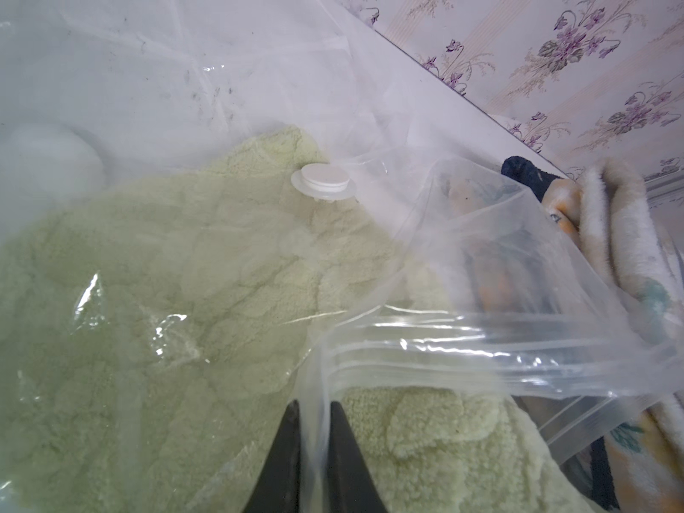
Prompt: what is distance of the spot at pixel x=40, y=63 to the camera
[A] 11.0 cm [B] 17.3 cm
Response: B

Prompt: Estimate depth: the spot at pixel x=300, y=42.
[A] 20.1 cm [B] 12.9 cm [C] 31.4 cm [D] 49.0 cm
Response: C

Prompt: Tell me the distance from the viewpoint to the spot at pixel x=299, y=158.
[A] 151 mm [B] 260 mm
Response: B

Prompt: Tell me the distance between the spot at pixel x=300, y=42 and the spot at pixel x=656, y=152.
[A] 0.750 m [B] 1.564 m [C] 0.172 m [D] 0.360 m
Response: A

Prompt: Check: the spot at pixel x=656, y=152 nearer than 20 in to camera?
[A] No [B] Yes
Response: A

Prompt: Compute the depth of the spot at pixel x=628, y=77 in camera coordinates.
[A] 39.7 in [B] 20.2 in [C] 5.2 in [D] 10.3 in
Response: B

